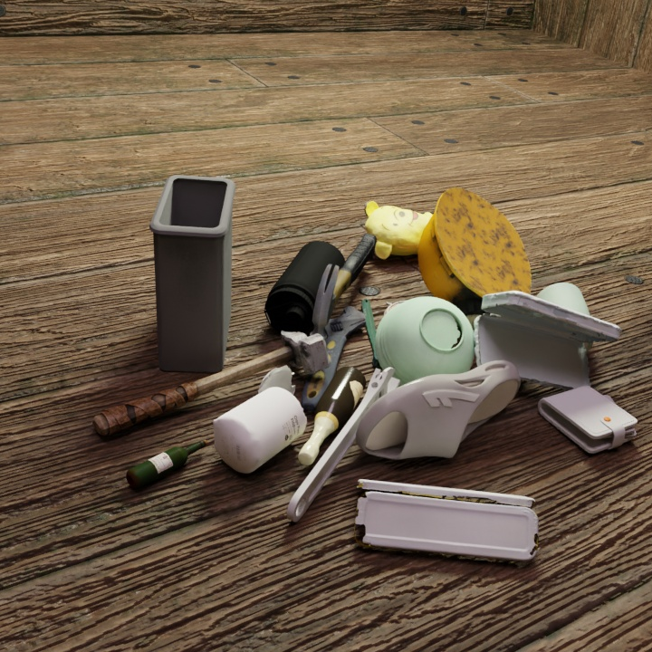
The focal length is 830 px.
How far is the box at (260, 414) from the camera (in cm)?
103.9
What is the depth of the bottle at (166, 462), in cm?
98.3
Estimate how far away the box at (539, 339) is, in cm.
119.5
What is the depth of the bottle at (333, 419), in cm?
107.6
